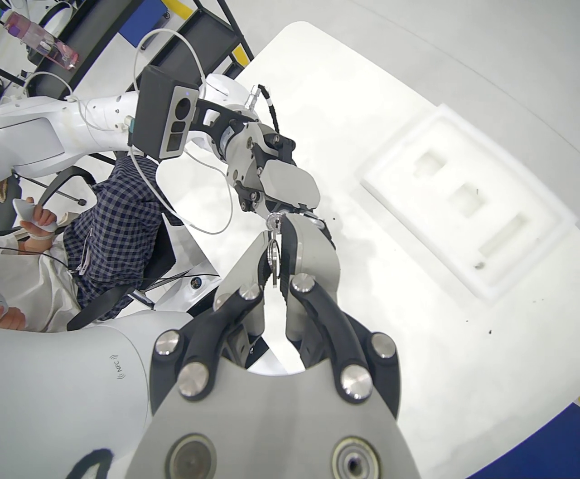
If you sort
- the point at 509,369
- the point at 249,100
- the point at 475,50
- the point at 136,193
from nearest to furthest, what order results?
the point at 249,100
the point at 509,369
the point at 136,193
the point at 475,50

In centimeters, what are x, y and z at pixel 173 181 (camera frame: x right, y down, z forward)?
(-30.6, -13.4, 60.0)

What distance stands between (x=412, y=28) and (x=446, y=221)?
1.30 m

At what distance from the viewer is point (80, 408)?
241 mm

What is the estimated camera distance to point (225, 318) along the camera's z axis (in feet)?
0.25

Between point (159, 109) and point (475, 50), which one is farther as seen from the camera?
point (475, 50)

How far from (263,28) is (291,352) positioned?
5.826ft

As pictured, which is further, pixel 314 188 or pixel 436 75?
pixel 436 75

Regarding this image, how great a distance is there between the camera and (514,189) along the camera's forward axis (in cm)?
34.3

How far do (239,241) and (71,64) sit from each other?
85.3cm

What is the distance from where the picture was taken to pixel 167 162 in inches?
24.08

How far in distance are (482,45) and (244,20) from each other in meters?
1.41

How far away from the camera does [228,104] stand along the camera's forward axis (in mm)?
278

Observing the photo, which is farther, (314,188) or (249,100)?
(249,100)

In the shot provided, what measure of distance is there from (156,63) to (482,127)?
153.6cm

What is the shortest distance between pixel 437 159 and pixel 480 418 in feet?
1.58

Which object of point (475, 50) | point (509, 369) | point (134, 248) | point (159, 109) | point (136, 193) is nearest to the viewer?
point (159, 109)

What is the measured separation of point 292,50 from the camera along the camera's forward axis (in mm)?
540

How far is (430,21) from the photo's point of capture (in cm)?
101.7

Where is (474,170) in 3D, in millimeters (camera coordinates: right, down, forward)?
(344, -106, 367)

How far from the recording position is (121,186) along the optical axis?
55.7cm

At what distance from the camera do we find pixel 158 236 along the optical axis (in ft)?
2.46

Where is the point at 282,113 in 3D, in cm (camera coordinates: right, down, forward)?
(-0.4, -28.9, 53.1)
